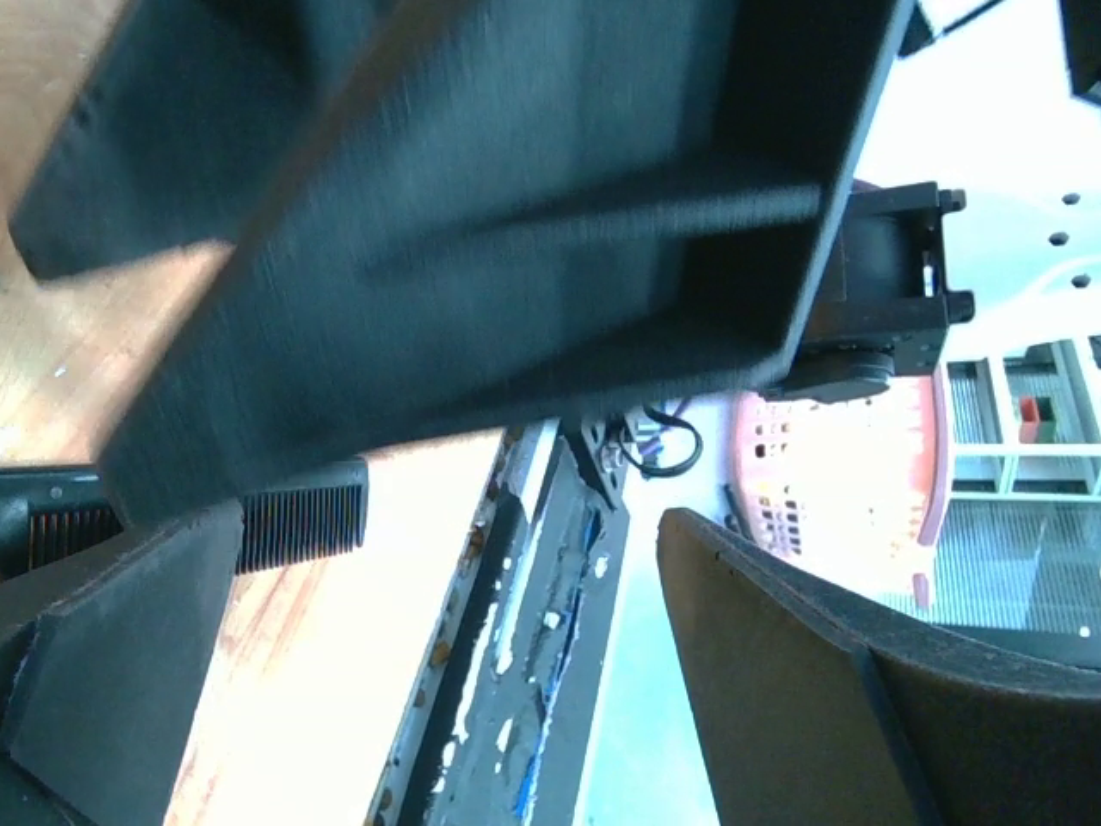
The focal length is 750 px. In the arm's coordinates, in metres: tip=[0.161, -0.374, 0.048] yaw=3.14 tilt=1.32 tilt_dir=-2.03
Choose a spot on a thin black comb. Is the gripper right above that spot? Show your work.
Thin black comb: at (21, 517)
Where the gripper would land: (281, 515)
Offset right in the picture ≈ -0.061 m
Offset up in the picture ≈ -0.003 m
Picture right, in the arm's axes = (cos(yaw), sin(yaw)) = (cos(3.14), sin(3.14)) = (-1.000, 0.002)
Picture up, in the arm's axes = (-sin(yaw), cos(yaw)) = (-0.002, -1.000)
Move = offset right · picture right + offset up · picture up = -0.061 · (-1.000, 0.002) + (-0.003) · (-0.002, -1.000) = (0.061, 0.003) m
Target = tip + move = (0.161, -0.374) + (0.061, 0.003) = (0.222, -0.371) m
Length of the move = √(0.061² + 0.003²) = 0.061 m
Lined up (within 0.02 m)? 0.061 ≥ 0.02, so no
